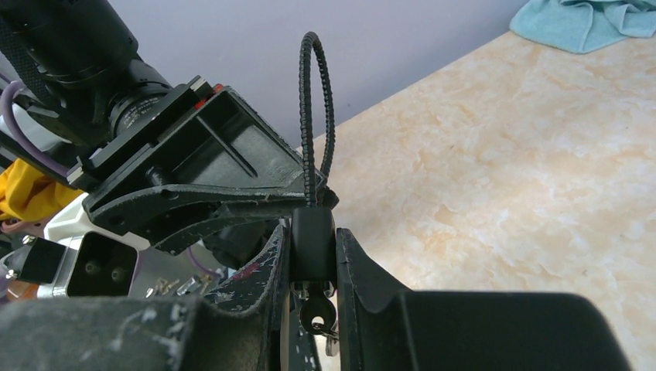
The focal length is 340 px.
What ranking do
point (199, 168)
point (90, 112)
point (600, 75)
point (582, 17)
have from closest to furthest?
point (199, 168) < point (90, 112) < point (600, 75) < point (582, 17)

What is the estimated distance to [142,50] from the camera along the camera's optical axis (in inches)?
22.85

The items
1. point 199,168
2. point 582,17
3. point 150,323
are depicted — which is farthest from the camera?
point 582,17

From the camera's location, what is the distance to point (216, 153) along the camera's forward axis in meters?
0.185

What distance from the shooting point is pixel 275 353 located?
0.062m

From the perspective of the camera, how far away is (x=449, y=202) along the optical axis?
1.653ft

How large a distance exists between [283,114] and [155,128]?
1.859 ft

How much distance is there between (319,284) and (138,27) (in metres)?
0.613

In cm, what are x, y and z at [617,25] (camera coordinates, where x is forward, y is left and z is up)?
(54.7, -47.8, 26.9)

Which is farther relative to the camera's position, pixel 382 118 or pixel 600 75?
pixel 382 118

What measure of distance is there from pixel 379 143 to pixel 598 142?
0.335 m

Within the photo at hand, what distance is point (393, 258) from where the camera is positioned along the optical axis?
0.490m

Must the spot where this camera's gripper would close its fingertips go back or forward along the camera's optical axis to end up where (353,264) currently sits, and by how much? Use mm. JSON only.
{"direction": "back", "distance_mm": 50}

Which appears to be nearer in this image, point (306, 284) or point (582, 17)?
point (306, 284)

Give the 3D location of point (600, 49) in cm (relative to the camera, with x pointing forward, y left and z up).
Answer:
(55.3, -45.6, 23.2)

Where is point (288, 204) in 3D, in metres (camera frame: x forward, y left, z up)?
(0.170, 0.020, -0.008)

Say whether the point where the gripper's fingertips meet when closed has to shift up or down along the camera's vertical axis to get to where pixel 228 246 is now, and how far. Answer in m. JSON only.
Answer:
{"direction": "down", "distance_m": 0.060}

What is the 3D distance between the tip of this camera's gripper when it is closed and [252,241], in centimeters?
36.5

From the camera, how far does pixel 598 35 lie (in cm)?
56.1

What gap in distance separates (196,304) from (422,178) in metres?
0.547

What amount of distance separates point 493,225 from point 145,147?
431 millimetres

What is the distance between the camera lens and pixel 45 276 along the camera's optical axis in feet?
0.596

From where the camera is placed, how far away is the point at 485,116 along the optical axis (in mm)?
573

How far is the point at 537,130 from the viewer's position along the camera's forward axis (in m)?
0.513

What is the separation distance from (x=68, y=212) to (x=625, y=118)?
640 mm

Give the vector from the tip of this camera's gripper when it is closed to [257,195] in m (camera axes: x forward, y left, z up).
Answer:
(0.015, 0.030, 0.017)

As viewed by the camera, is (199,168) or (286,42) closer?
(199,168)
